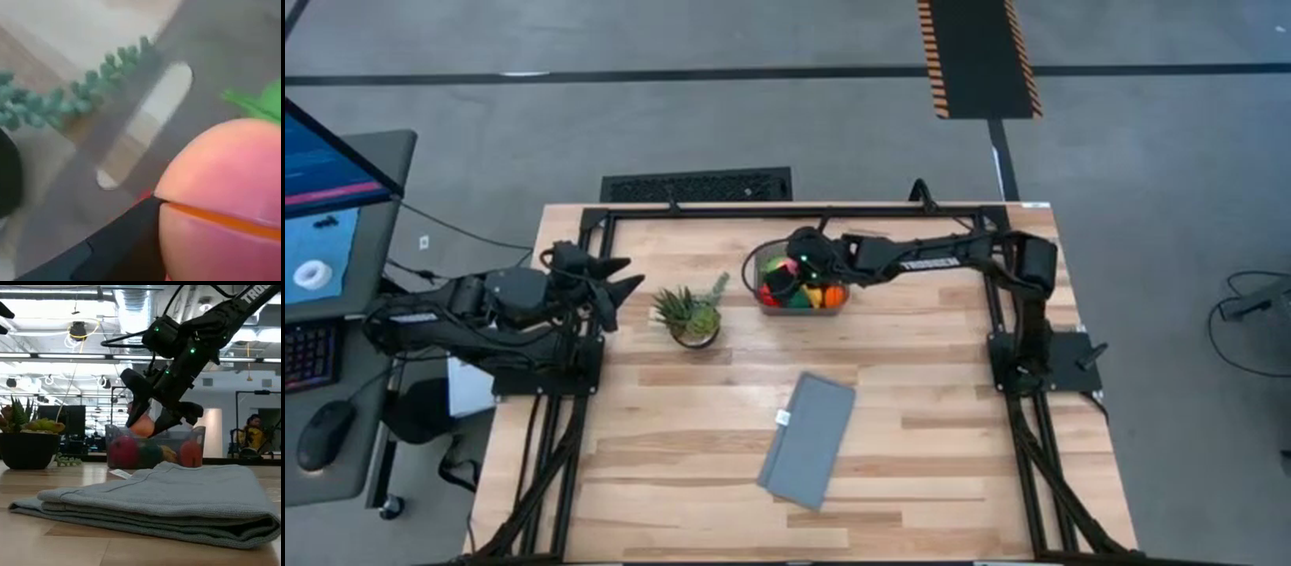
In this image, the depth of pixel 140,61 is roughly 0.238 m.
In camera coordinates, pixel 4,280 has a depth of 0.252 m.
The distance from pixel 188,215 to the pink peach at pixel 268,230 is 0.018 m.
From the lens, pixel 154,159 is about 0.219 m away.
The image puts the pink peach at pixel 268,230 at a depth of 0.074 m.
